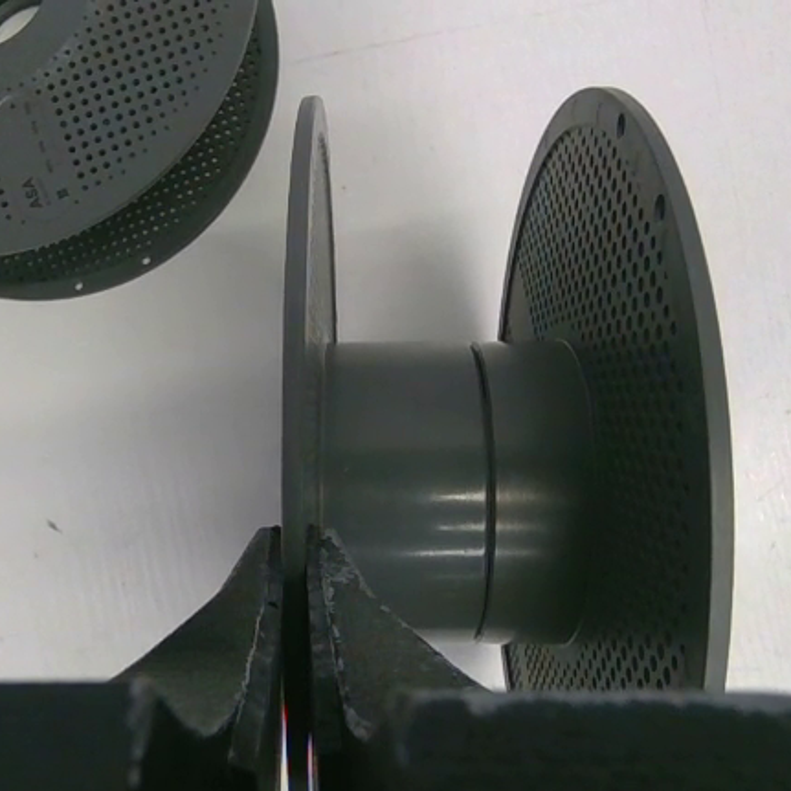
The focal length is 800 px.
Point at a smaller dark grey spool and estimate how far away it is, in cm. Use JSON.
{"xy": [450, 463], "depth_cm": 17.6}
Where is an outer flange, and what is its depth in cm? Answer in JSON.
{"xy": [608, 289], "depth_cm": 16.6}
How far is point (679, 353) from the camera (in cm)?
13.9
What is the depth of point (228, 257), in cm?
32.6
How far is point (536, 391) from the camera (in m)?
0.180
